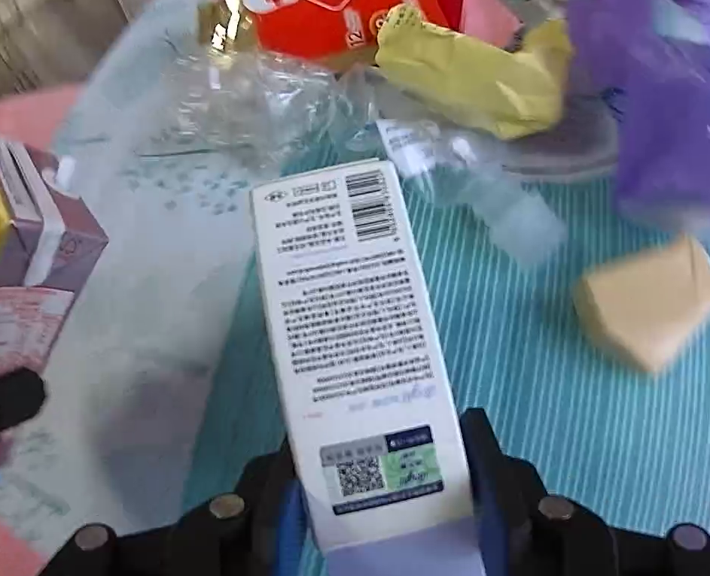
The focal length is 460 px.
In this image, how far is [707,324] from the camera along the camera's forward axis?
149 mm

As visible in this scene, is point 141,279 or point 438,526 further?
point 141,279

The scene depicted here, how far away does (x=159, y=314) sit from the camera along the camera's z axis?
0.212 meters

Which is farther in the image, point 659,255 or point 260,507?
point 659,255

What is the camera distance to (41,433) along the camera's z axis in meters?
0.205

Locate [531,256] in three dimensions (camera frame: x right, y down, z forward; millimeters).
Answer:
(72, -13, 179)

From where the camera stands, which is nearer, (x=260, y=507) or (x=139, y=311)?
(x=260, y=507)

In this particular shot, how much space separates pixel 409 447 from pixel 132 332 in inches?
6.74

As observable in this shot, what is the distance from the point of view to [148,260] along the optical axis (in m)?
0.226

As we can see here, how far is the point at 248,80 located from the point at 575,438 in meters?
0.259

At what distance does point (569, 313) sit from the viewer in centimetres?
16.7

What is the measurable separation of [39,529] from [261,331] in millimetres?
178

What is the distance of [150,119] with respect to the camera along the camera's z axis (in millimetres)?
274

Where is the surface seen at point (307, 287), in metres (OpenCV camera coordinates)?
(-0.011, 0.000, 0.103)

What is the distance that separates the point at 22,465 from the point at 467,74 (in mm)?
312

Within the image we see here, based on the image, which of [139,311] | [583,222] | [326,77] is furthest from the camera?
[326,77]

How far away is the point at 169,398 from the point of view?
19.4 cm

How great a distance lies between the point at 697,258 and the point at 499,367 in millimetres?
92

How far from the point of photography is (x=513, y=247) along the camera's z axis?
182 mm

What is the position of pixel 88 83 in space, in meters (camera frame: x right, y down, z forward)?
(-0.237, -0.179, 0.327)

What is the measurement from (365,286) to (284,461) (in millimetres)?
44

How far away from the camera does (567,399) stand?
0.155m

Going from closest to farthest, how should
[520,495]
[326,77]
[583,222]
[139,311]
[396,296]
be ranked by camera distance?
[520,495] → [396,296] → [583,222] → [139,311] → [326,77]
